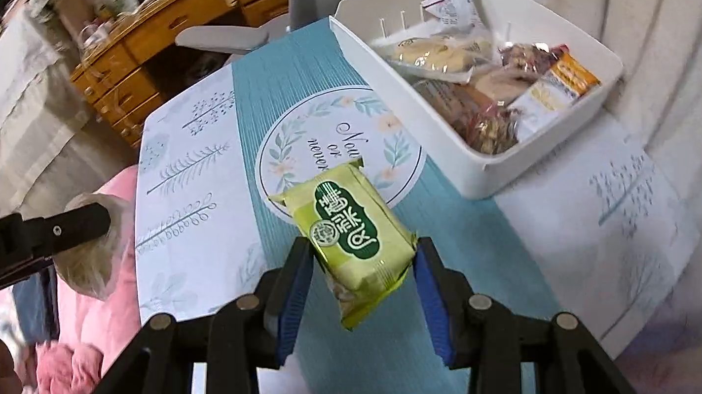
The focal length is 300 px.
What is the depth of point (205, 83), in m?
0.501
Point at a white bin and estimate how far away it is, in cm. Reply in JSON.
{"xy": [478, 175], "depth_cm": 22.7}
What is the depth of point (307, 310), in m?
0.256
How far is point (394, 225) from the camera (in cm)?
12.5
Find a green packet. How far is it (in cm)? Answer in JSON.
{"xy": [365, 248], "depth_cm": 11.9}
